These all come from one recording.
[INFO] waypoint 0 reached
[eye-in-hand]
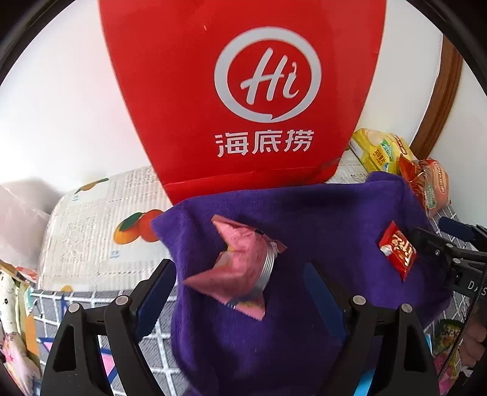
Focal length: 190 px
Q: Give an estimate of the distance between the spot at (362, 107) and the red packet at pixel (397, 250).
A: 17 cm
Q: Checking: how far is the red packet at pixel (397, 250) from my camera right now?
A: 17 cm
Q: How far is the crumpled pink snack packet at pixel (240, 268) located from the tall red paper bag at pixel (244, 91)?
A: 13 cm
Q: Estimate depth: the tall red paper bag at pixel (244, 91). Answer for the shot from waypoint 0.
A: 12 cm
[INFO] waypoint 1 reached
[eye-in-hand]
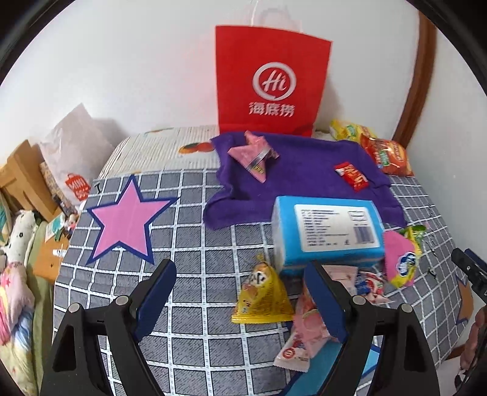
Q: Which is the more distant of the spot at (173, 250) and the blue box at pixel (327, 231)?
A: the spot at (173, 250)
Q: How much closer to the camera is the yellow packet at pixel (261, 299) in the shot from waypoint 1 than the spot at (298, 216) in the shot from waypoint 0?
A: 4 cm
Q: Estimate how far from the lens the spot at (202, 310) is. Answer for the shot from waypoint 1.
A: 19 cm
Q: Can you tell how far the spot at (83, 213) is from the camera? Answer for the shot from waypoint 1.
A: 27 cm
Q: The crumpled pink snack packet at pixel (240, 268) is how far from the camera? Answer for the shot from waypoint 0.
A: 13 cm
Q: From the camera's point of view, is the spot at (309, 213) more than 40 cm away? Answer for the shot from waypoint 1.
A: no
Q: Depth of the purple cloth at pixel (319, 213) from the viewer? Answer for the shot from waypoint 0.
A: 21 cm
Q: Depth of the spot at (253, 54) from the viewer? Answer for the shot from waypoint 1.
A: 25 cm
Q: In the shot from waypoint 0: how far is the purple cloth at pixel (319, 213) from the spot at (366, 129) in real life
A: 21 cm
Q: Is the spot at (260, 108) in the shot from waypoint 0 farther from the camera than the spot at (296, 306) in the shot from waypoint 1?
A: no
